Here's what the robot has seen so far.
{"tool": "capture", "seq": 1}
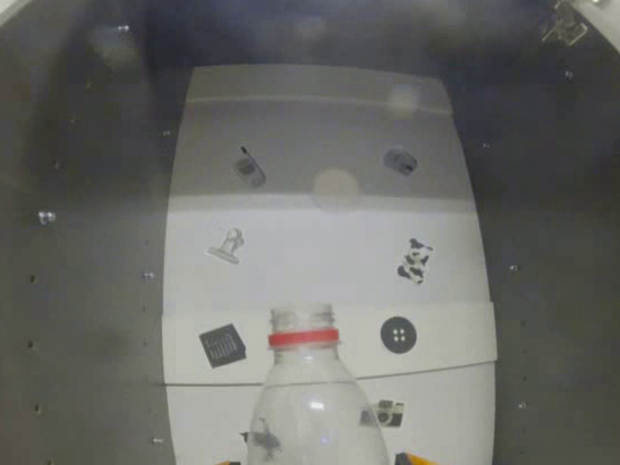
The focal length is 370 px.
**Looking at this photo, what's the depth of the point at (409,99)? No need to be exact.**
0.48m

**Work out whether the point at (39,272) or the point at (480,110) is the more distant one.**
the point at (480,110)

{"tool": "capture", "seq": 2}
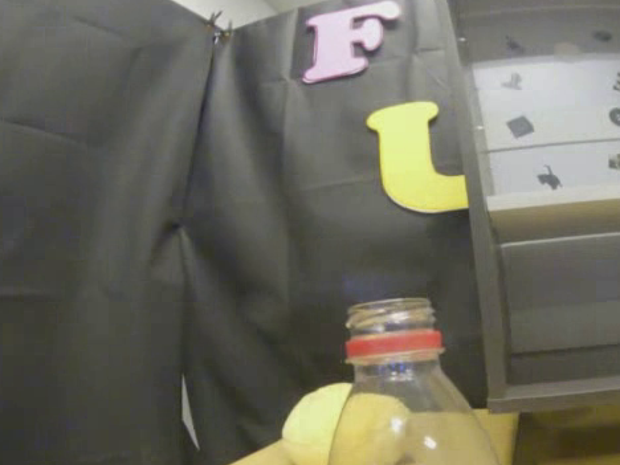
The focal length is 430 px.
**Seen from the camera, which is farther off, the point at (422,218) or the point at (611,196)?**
the point at (422,218)

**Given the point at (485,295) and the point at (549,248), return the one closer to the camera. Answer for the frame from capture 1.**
the point at (549,248)

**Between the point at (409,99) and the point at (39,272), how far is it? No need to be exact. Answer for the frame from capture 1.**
0.50m

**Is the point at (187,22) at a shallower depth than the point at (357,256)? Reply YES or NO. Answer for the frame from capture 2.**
NO

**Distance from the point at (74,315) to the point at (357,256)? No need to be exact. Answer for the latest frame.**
0.66m

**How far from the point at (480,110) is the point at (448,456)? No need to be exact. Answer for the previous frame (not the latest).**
0.47m

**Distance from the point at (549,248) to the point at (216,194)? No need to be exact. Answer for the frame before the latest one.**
0.35m

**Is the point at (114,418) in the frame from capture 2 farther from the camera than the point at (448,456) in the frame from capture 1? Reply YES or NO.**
YES

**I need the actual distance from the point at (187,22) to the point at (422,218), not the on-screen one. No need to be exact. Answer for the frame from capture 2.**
1.13m

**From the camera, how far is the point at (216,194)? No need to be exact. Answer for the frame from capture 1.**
0.40m

